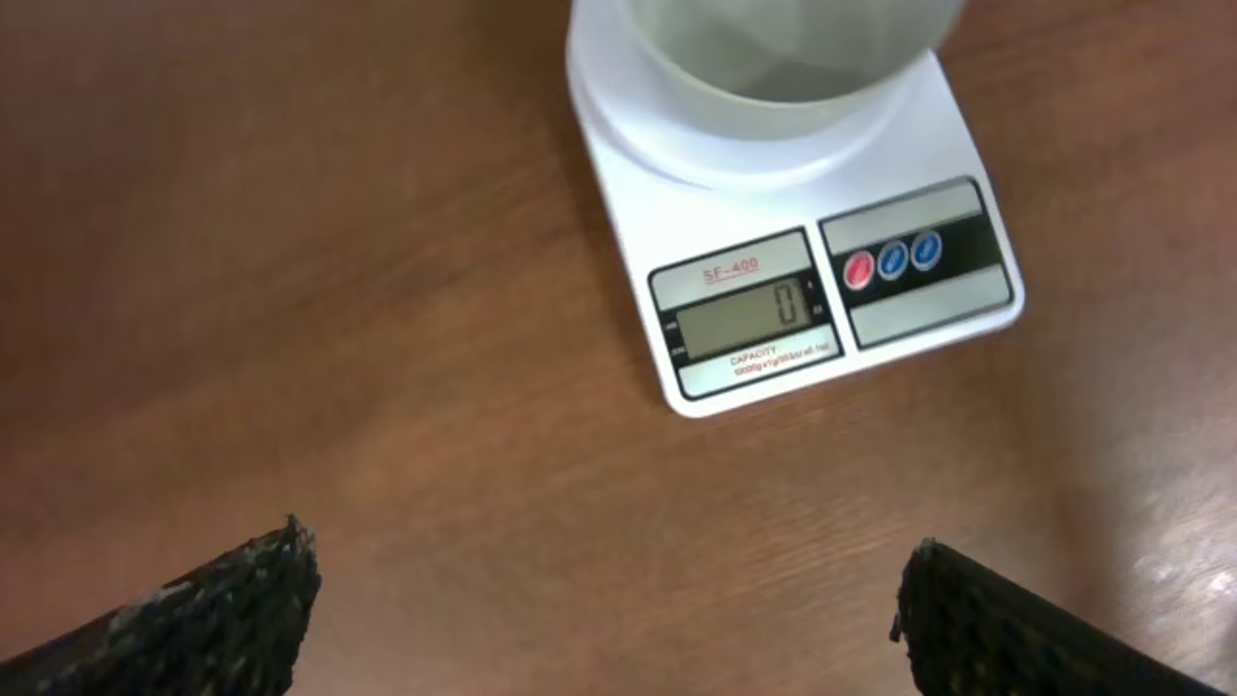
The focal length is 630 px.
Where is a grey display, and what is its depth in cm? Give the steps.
Location: (727, 321)
Opposite edges: (682, 336), (802, 300)
Size in the image = sqrt((802 - 682)^2 + (336 - 300)^2) = 125 px
Physical size: about 5.1 cm
Depth = focal length * physical size / size in the image = 630 * 5.1 / 125 = 25.7 cm
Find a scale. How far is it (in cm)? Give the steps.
Location: (814, 244)
Opposite edges: (611, 219), (959, 111)
Size in the image = sqrt((959 - 611)^2 + (219 - 111)^2) = 364 px
Physical size: about 15.3 cm
Depth = focal length * physical size / size in the image = 630 * 15.3 / 364 = 26.5 cm
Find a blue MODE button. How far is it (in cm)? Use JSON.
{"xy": [924, 250], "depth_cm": 25.5}
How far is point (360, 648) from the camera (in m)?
0.256
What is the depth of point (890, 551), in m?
0.253
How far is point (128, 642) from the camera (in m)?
0.060
